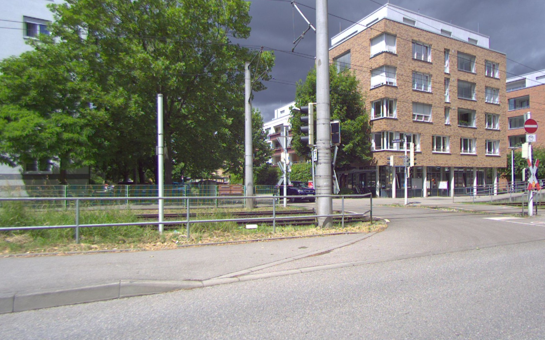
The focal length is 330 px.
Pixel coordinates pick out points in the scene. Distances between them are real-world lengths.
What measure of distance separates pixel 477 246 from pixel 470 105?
107 ft

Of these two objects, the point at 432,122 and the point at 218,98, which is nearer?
the point at 218,98

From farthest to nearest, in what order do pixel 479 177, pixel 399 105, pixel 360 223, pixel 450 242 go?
pixel 479 177, pixel 399 105, pixel 360 223, pixel 450 242

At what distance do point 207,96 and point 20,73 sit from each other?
8.52 m

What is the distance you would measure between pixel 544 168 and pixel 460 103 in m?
15.4

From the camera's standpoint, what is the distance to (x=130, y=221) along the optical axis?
25.7 ft

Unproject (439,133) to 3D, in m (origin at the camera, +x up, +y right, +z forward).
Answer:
(3.50, 16.52, 31.96)

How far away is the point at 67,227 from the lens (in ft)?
22.8

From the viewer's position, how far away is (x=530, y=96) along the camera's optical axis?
151 feet

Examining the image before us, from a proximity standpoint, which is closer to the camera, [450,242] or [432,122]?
[450,242]

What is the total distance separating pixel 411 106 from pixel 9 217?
99.8ft

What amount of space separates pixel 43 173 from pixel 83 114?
208 inches

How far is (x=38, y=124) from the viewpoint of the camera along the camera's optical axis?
51.3 feet

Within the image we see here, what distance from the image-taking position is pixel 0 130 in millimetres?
15113

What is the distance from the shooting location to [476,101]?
112 feet

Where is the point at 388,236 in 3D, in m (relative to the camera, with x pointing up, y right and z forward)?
(-1.52, 2.77, 7.74)

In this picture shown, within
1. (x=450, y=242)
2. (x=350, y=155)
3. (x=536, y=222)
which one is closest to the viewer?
(x=450, y=242)

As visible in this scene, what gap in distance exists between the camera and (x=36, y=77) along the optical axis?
15.8m

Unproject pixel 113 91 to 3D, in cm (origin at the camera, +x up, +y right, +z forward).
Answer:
(357, -750, 1619)

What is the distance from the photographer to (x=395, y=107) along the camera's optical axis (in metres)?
29.0

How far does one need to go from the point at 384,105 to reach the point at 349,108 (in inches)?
149

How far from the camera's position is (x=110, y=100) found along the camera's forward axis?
52.3 ft

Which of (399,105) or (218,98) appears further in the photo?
(399,105)
